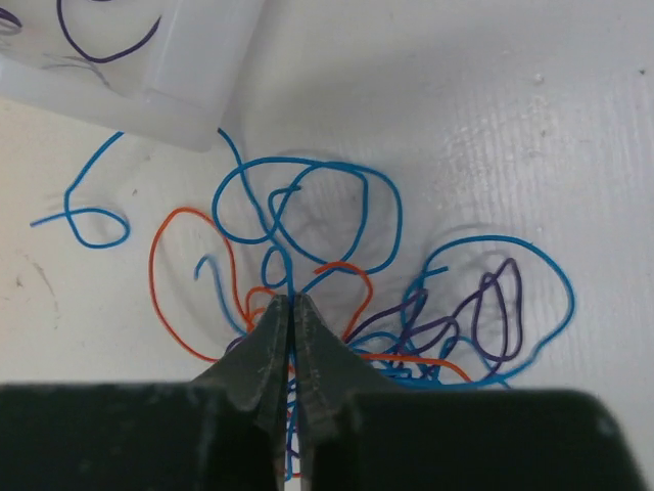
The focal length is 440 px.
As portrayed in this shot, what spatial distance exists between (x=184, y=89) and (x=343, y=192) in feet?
0.23

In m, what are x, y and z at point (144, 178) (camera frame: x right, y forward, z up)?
(-0.081, 0.190, 0.030)

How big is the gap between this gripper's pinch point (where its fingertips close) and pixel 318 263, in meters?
0.04

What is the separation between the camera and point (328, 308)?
0.611 feet

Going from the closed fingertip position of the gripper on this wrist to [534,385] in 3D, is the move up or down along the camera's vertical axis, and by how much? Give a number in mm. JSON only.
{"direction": "down", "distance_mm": 35}

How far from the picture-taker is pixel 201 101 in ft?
0.48

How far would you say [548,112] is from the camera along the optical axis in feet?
0.52

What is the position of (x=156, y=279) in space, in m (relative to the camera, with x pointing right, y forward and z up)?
(-0.079, 0.199, -0.016)

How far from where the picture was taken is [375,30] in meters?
0.16

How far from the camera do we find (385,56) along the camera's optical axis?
164 millimetres

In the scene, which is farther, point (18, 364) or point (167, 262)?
point (18, 364)

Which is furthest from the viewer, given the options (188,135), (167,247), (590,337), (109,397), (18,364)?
(18,364)

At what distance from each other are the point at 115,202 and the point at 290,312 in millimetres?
119

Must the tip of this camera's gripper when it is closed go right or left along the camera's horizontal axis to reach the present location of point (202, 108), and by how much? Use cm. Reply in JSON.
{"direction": "left", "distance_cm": 3.0}

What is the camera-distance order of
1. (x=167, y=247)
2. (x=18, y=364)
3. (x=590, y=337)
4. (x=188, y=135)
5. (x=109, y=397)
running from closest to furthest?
(x=109, y=397)
(x=188, y=135)
(x=590, y=337)
(x=167, y=247)
(x=18, y=364)

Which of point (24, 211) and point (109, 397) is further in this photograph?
point (24, 211)

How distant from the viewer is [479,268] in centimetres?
17.2

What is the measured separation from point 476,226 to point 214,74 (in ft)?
0.36

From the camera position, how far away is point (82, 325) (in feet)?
0.69

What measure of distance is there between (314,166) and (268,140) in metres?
0.02

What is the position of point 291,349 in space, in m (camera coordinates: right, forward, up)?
(-0.009, 0.104, -0.024)

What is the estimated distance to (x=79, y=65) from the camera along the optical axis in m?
0.18

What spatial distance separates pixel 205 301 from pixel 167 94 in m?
0.09

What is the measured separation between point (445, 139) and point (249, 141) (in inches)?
2.99

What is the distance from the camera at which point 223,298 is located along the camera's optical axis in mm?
194

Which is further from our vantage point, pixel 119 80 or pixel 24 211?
pixel 24 211

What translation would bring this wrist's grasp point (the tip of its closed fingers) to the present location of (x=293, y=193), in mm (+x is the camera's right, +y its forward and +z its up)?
(-2, 31, 40)
